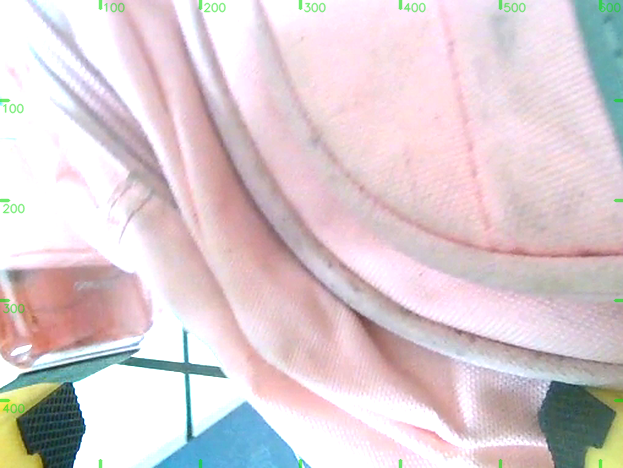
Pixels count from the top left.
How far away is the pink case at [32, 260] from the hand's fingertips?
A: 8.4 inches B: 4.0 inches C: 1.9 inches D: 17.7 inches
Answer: B: 4.0 inches
